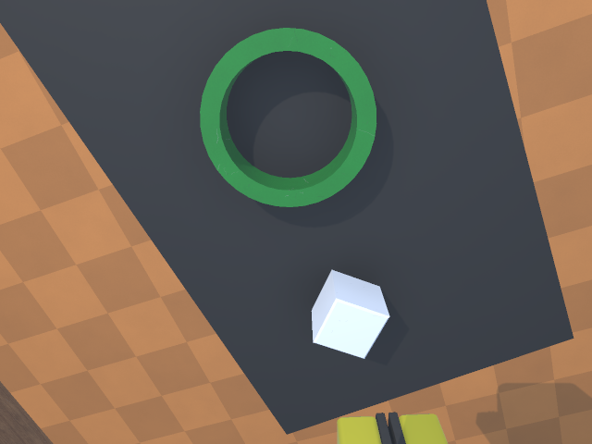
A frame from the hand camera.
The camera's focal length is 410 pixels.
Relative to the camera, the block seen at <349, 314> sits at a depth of 260 millimeters.
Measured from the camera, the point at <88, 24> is 227 millimeters away.
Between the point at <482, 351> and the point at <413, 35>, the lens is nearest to the point at <413, 35>.
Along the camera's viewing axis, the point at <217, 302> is 302 millimeters out.
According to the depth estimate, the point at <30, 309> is 306 millimeters from the camera.
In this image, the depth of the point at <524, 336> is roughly 313 millimeters.
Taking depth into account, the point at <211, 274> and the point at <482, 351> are 218 millimeters apart.
